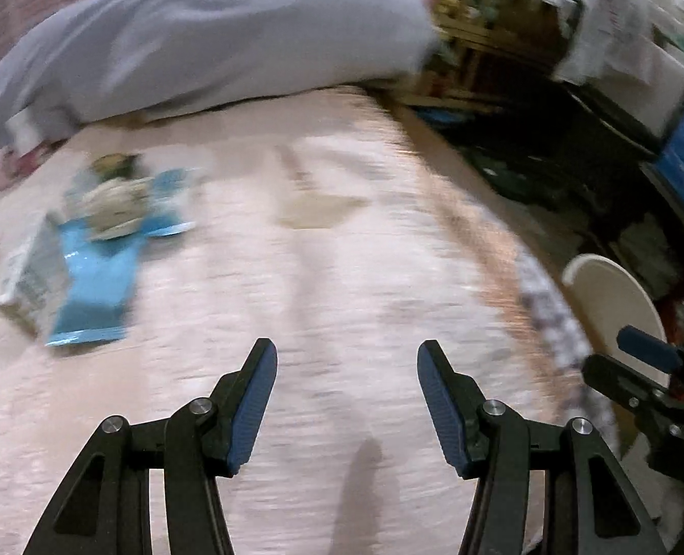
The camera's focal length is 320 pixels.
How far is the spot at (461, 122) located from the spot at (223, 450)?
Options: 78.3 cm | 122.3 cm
122.3 cm

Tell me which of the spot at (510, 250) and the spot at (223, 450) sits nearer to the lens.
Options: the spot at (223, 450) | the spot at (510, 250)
the spot at (223, 450)

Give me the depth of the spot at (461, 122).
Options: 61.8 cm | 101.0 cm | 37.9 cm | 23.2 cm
101.0 cm

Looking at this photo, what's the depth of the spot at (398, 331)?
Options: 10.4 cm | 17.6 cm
17.6 cm

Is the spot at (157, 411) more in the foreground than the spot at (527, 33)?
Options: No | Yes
Yes

